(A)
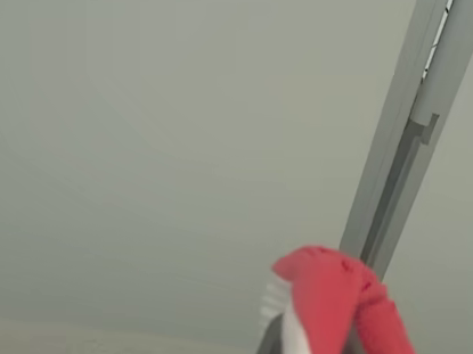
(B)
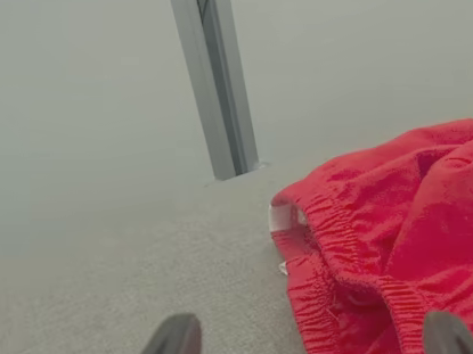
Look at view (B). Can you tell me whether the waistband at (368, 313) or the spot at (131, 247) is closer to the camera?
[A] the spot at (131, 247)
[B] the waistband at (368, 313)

[B]

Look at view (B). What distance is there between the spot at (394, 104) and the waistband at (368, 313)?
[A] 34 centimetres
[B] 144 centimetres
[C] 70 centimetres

[C]

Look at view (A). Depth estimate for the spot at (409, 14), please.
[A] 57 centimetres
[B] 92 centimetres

[A]

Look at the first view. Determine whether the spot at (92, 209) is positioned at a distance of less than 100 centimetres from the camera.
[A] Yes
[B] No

[A]

